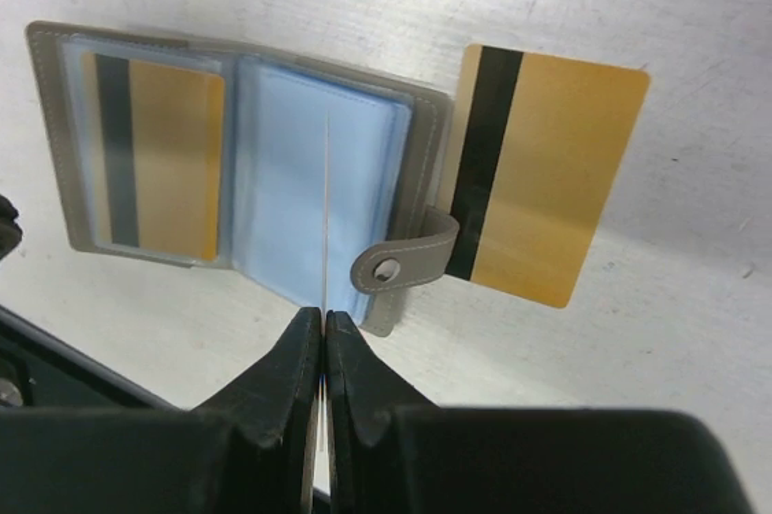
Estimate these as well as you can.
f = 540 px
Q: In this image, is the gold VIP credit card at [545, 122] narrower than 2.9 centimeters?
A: No.
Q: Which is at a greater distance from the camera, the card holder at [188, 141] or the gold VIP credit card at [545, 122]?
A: The card holder.
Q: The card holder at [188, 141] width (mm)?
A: 98 millimeters.
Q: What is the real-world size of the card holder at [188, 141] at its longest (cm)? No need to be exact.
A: 16 centimeters.
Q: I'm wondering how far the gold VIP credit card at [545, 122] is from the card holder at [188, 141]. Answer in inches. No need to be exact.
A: 5 inches.
